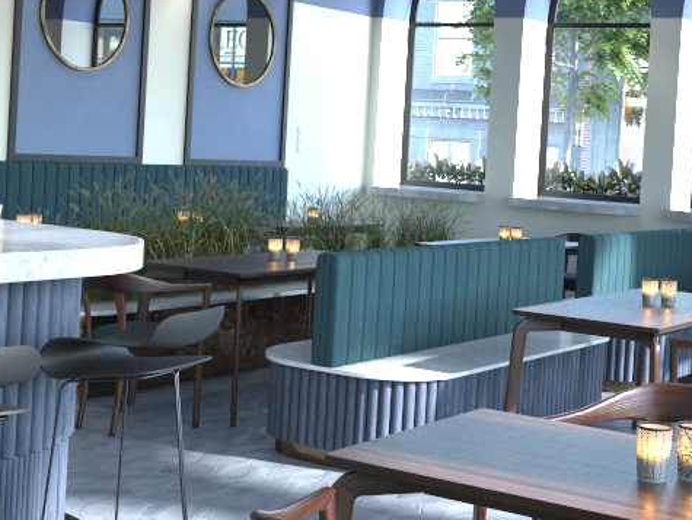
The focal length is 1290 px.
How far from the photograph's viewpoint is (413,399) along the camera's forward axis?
5651 millimetres

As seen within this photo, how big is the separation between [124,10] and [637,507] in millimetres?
8389

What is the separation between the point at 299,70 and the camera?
1207cm

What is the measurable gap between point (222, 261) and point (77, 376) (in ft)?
11.2

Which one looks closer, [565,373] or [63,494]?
[63,494]

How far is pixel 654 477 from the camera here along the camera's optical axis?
276 centimetres

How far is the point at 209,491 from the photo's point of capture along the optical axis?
5390 mm

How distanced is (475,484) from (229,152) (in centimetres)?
892

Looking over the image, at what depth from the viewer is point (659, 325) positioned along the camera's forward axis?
5293mm

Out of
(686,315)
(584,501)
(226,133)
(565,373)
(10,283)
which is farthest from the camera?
(226,133)

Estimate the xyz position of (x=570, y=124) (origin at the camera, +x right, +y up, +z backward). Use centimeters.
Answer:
(215, 130, -1221)

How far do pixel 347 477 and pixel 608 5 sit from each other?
9.75 meters

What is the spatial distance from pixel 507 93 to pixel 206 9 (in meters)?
2.94

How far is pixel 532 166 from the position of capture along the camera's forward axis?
12315 mm

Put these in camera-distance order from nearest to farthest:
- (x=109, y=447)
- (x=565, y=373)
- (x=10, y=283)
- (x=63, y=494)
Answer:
(x=10, y=283)
(x=63, y=494)
(x=109, y=447)
(x=565, y=373)

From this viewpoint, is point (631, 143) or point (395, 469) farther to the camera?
point (631, 143)

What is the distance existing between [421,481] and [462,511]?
2502 mm

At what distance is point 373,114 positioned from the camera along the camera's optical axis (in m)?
13.0

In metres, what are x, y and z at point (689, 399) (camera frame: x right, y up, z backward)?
(1.00, -0.41, -3.73)

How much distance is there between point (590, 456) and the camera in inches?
118

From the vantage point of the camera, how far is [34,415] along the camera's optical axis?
402cm

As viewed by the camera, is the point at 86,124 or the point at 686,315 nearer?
the point at 686,315

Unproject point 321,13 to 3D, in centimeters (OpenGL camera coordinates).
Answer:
(-24, 233, -1224)
